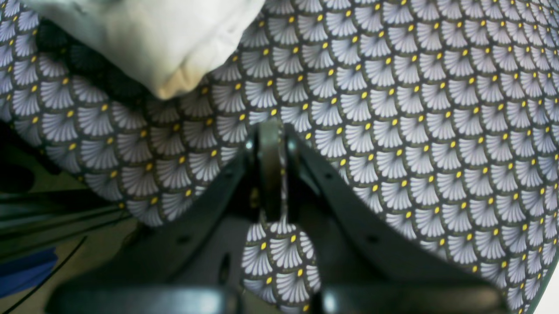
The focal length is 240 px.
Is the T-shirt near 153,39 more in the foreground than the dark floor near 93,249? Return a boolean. true
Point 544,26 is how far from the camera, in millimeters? Estimated at 242 millimeters.
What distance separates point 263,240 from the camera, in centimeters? Around 20.1 centimeters.
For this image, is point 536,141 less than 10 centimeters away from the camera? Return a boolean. false
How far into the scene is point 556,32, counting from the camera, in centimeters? Estimated at 24.3 centimeters.
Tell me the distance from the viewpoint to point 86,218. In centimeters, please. 37.7 centimeters, roughly.
